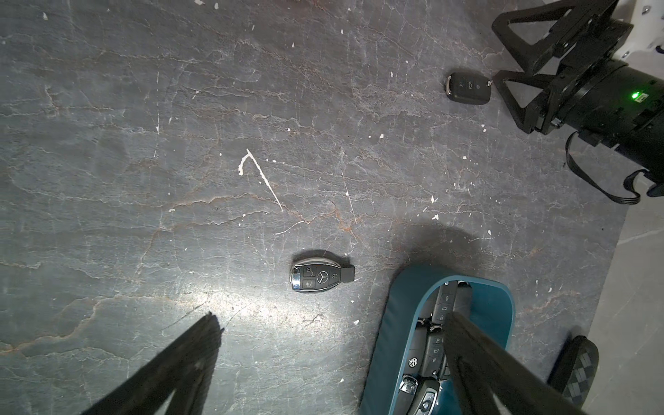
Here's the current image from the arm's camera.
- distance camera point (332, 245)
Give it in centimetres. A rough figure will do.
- Roughly 27 centimetres.
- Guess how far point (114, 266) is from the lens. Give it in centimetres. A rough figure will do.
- Roughly 20 centimetres.
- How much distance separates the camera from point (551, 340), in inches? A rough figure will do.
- Roughly 18 inches.
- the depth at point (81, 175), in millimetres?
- Roughly 191 millimetres.
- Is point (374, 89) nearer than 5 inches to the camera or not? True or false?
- False.
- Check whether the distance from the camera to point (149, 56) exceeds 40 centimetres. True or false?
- False.
